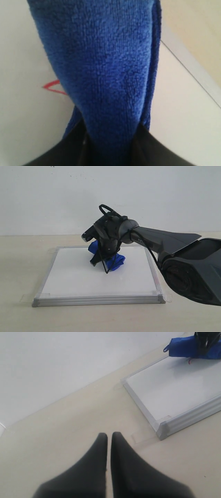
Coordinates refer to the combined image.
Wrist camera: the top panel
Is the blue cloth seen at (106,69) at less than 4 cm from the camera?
No.
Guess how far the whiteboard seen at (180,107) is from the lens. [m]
Around 0.166 m.
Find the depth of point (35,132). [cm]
Around 12.3 cm.
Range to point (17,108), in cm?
Around 11.9 cm.
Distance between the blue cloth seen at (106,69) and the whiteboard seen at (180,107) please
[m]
Around 0.116 m.
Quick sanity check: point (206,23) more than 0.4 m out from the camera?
No.
